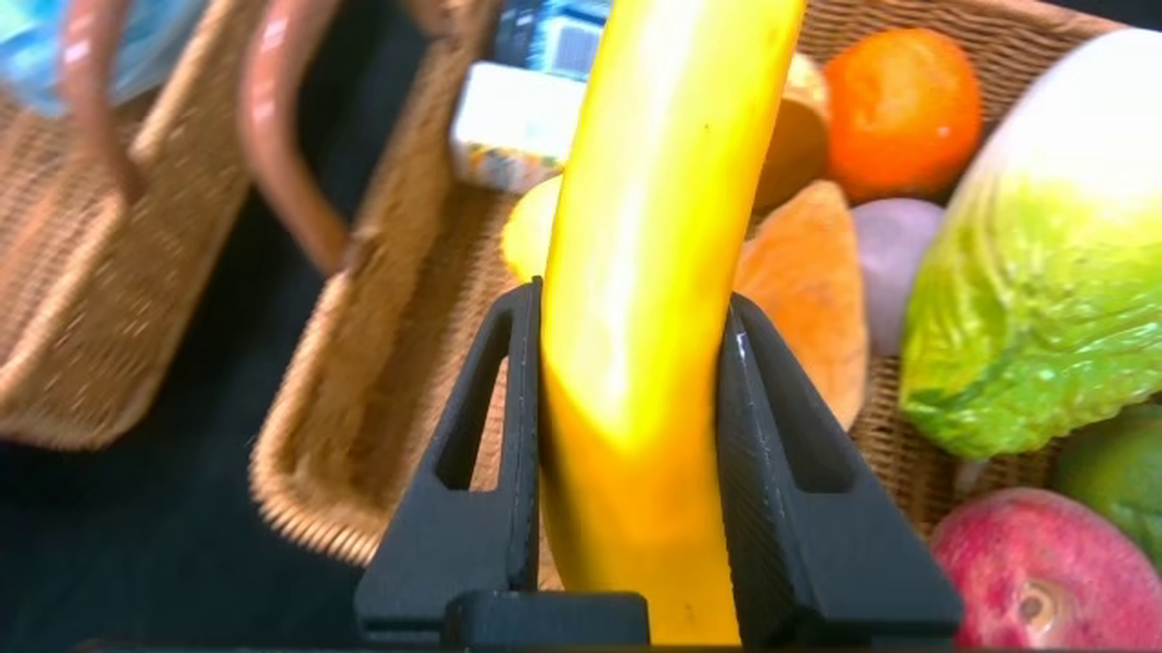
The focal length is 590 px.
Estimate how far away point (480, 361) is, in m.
0.105
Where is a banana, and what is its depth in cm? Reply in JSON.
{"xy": [663, 236], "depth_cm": 9.9}
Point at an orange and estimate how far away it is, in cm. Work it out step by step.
Pixel: (903, 109)
Endpoints: (828, 118), (982, 109)
Size in the image = √((982 - 828)² + (118 - 109)²) = 154 px
True size ≈ 6.2 cm
Distance from the camera = focal length × true size / size in the image = 590 × 6.2 / 154 = 23.8 cm
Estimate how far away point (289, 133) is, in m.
0.169
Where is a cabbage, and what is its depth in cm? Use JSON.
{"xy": [1035, 311], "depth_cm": 17.6}
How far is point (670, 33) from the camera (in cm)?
9.9
